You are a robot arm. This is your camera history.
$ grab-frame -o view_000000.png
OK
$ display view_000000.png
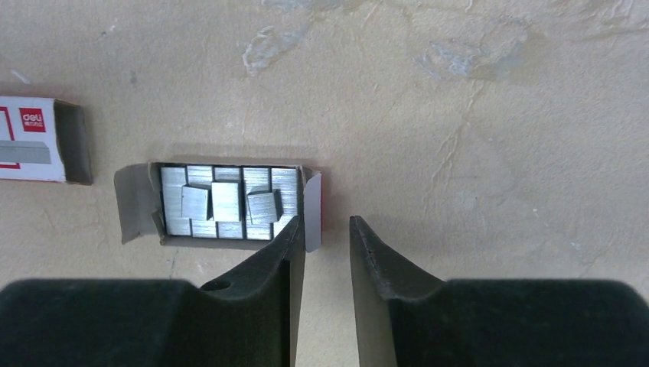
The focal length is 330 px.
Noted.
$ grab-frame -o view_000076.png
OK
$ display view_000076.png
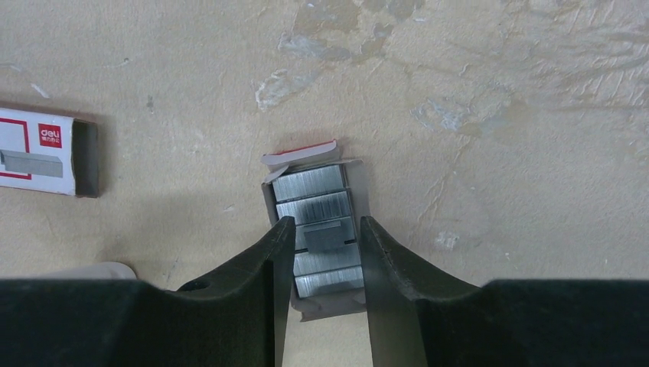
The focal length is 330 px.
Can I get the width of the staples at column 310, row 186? 0.013 m.
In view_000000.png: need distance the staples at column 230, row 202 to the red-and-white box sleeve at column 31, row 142 0.088 m.
